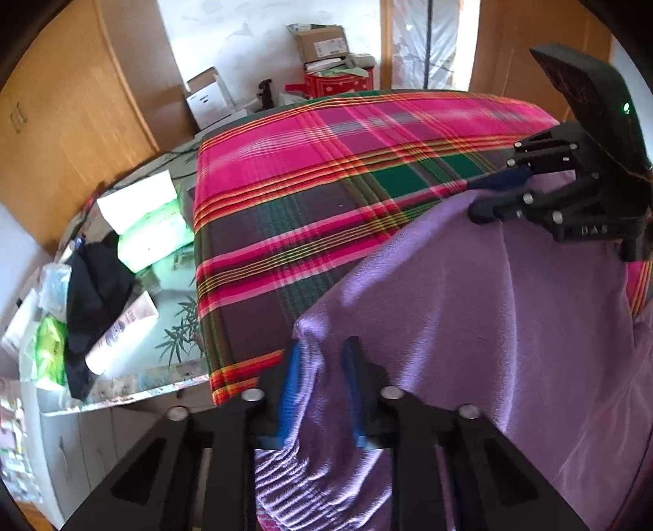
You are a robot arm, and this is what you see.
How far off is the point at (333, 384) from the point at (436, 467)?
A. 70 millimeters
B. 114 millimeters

A

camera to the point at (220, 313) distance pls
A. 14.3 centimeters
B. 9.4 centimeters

A

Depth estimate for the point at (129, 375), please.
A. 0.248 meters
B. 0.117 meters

A

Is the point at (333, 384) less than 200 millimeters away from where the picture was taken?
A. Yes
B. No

A

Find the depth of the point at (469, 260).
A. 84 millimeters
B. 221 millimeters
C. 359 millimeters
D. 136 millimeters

D

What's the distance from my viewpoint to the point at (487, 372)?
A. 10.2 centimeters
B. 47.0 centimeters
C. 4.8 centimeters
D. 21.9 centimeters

A

